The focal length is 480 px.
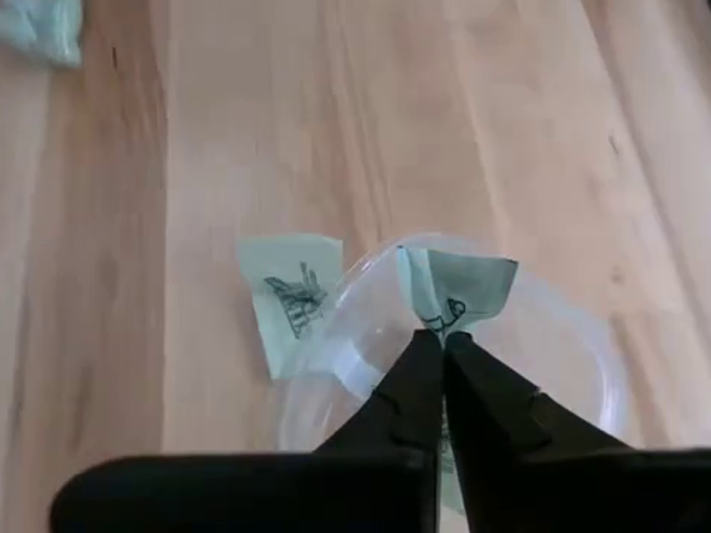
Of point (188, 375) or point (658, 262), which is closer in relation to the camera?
point (188, 375)

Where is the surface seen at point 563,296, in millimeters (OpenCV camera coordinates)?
(90, 13, 200)

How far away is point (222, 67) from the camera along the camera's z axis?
0.226 meters

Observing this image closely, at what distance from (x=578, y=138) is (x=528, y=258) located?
0.260 ft

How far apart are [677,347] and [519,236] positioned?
0.278ft

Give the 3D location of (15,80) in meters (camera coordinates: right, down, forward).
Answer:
(-0.139, -0.077, 0.210)

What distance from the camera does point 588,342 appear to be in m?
0.193

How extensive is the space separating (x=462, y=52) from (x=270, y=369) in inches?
7.42

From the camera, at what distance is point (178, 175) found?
0.663 feet

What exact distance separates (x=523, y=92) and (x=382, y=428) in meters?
0.229

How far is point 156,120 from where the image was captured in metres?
0.211

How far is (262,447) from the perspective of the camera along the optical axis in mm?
165

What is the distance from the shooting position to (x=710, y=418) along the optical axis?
18.6cm

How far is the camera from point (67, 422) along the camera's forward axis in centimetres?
16.3

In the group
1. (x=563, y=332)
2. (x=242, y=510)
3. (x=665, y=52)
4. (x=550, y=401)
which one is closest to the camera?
(x=242, y=510)

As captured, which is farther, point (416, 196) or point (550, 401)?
point (416, 196)

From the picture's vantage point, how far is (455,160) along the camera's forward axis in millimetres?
221
